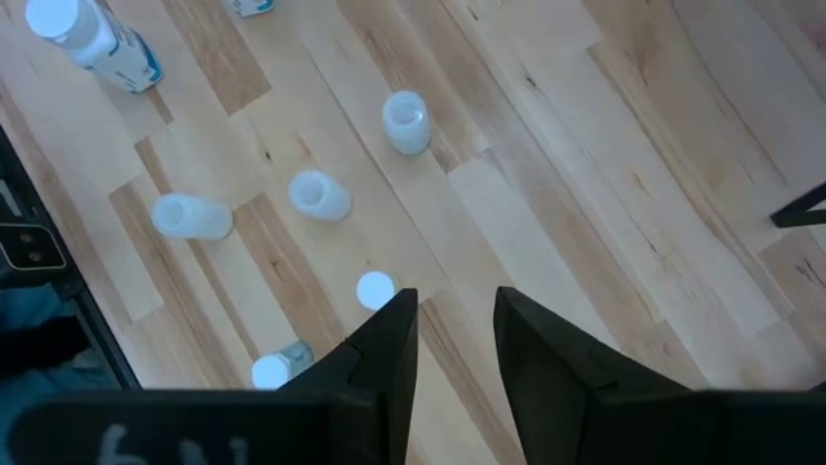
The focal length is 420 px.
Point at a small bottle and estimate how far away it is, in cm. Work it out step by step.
Position in the image: (187, 217)
Endpoints: (152, 211), (231, 222)
Apparent span = √((231 - 152)² + (222 - 211)²) = 80 px
Actual span ≈ 6.1 cm
Depth = focal length · actual span / apparent span = 420 · 6.1 / 80 = 32.0 cm
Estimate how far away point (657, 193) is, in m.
0.341
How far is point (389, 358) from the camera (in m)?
0.068
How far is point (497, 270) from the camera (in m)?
0.346
